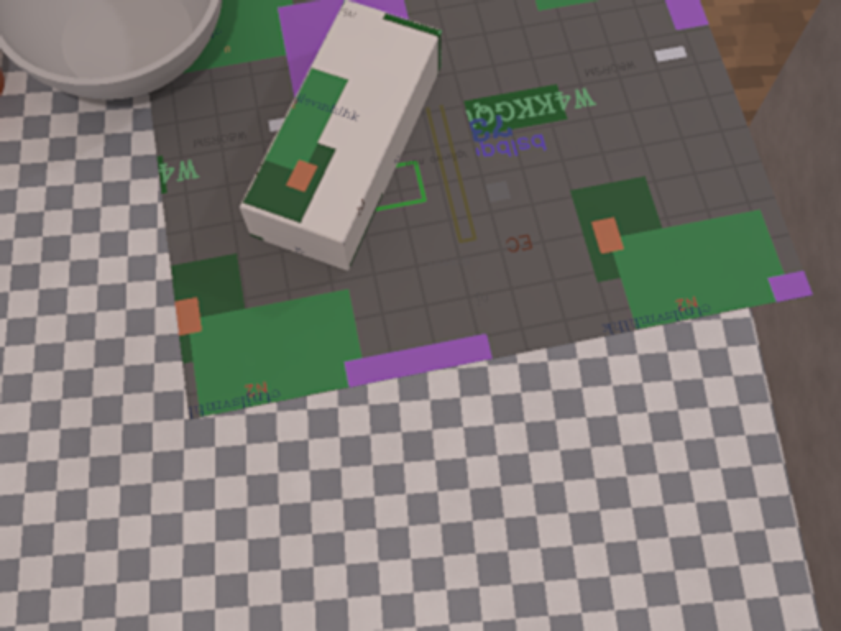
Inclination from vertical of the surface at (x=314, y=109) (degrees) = 90
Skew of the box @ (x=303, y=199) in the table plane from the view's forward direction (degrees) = 22
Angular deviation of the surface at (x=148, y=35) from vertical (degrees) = 90
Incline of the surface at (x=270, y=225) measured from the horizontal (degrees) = 89
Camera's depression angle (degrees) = 69
